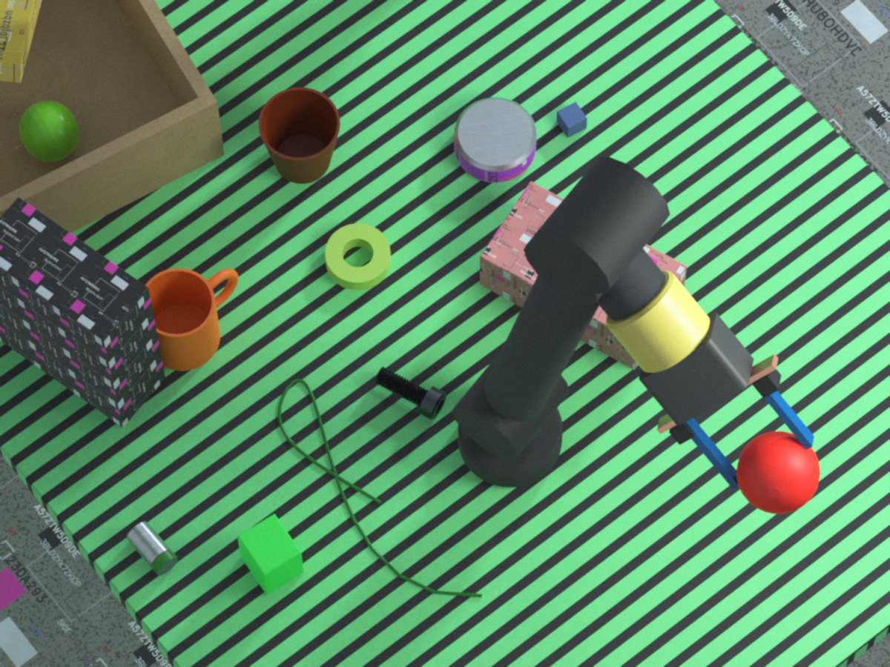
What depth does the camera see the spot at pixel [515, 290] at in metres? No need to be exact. 3.9 m
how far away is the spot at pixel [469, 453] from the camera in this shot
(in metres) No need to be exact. 3.8 m
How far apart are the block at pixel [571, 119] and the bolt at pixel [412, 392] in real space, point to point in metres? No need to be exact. 0.3 m
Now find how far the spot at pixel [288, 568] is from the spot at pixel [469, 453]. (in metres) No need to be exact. 0.2 m
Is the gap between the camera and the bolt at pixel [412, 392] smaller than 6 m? Yep
